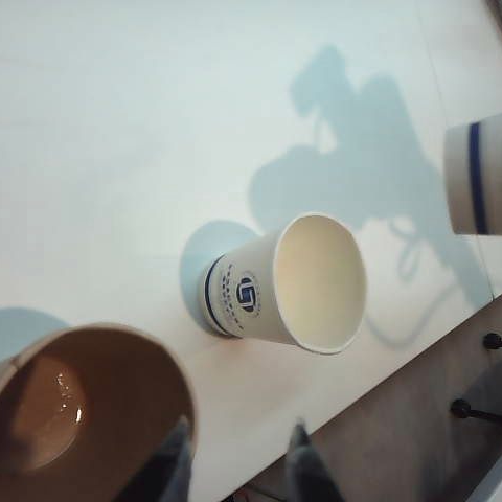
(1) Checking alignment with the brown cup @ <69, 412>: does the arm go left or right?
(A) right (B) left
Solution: B
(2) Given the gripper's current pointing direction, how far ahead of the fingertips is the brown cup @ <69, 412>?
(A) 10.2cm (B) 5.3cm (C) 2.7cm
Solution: A
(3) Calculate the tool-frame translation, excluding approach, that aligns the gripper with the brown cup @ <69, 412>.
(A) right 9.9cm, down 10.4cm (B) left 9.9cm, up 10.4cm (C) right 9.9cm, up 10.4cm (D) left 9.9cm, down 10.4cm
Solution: D
